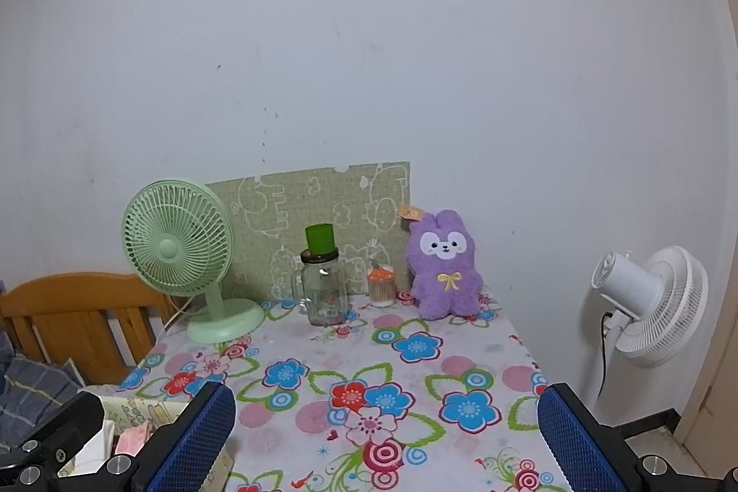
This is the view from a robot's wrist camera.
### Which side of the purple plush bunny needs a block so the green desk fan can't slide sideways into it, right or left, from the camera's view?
left

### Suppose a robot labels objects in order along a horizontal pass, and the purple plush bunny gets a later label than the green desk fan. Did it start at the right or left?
left

